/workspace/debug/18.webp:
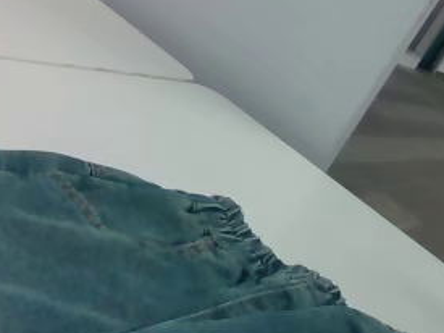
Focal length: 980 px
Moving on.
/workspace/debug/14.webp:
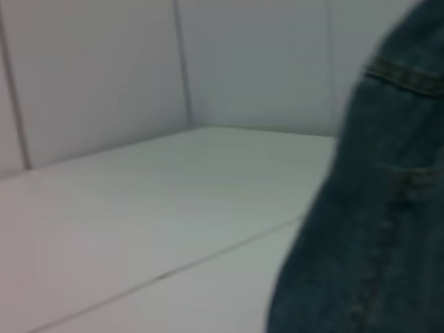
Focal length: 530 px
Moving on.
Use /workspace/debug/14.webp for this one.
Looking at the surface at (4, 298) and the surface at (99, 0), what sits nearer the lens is the surface at (4, 298).
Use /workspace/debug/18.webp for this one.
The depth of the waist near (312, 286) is 542 mm.
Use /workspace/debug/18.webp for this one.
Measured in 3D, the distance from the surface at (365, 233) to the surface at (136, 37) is 318 mm.
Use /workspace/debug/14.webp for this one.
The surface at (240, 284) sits 403 mm from the camera.
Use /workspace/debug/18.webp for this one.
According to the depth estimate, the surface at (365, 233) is 810 mm from the camera.
